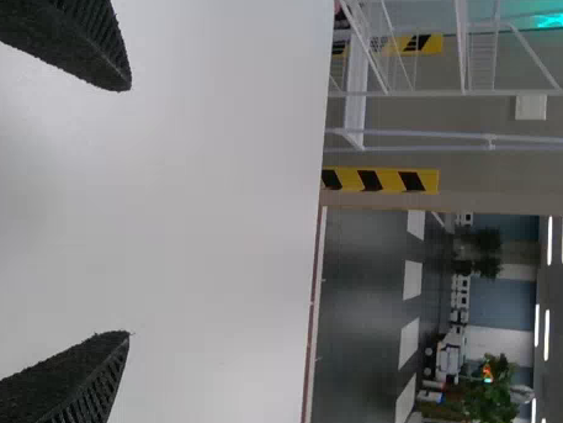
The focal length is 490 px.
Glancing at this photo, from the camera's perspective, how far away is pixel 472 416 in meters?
8.178

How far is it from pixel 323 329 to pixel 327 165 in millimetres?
1470

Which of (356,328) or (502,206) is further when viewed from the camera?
(356,328)

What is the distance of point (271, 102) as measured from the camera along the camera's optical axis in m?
0.459

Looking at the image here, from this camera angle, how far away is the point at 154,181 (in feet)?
1.021

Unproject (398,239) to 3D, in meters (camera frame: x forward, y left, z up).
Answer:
(5.917, -1.457, -0.353)

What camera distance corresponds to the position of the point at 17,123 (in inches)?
8.80

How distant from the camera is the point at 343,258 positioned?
3.643 metres

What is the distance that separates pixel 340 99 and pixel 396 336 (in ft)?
15.064

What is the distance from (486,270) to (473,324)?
1605 mm

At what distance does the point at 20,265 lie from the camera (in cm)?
22.8

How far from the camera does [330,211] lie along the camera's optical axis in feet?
10.918

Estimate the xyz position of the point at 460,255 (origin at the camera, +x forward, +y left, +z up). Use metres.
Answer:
(13.868, -5.266, -1.311)

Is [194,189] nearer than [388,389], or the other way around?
[194,189]

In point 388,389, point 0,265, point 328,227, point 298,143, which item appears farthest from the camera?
point 388,389

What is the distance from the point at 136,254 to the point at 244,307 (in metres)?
0.151

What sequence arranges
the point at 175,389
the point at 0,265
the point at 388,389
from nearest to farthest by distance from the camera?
the point at 0,265, the point at 175,389, the point at 388,389

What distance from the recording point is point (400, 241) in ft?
20.053

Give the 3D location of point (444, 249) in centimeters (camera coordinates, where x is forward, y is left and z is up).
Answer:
(1150.8, -396.6, -93.3)

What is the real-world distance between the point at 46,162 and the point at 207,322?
0.598 feet

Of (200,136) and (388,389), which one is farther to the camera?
(388,389)

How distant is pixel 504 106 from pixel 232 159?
6.209ft

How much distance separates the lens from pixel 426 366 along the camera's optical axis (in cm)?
923.1
